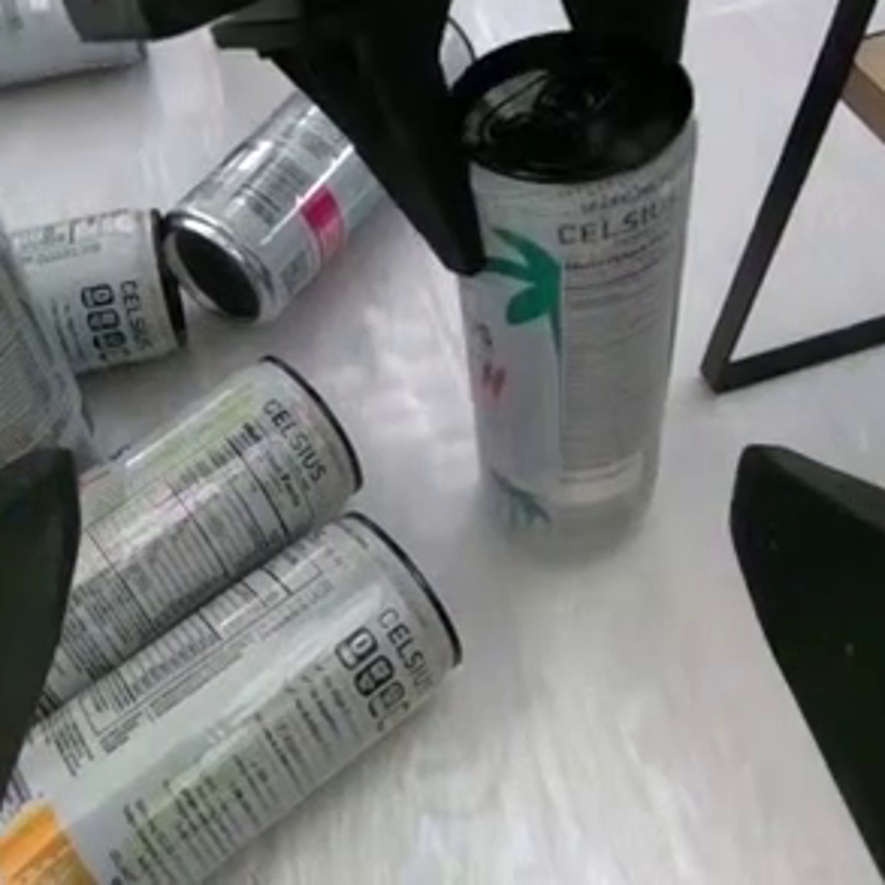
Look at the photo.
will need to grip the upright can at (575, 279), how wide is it 0.053 m
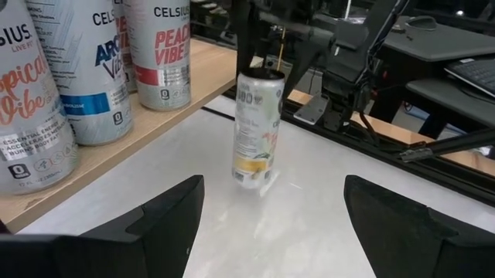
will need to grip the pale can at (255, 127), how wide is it 0.055 m
